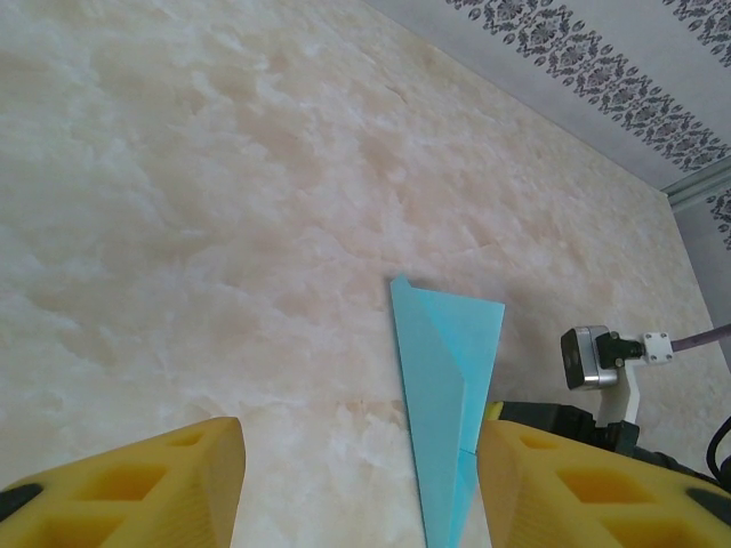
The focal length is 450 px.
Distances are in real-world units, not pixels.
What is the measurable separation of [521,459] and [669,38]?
68.7 cm

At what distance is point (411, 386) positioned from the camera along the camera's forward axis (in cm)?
30.9

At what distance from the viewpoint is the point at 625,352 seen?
29.0 centimetres

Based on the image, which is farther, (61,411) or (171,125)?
(171,125)

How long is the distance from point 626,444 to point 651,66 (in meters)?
0.56

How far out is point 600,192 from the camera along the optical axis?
63.2cm

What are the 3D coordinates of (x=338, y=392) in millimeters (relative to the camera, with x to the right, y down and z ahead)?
(-12, 73, 289)

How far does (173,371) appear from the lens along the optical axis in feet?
0.79

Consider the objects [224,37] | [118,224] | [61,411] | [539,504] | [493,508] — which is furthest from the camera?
[224,37]

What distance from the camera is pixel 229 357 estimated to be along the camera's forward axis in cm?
25.9

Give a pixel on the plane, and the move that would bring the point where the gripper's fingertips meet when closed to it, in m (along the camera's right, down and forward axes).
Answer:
(446, 388), offset (0.056, 0.037, 0.194)

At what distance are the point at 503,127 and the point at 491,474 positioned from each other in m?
0.53

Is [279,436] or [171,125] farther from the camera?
[171,125]

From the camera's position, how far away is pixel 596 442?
27.2 cm

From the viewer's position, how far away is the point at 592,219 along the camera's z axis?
0.58m

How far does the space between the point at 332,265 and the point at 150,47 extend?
198 millimetres

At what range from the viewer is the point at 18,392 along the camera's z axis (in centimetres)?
20.1

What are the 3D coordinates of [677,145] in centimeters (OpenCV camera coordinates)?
(51.9, -21.4, 72.0)
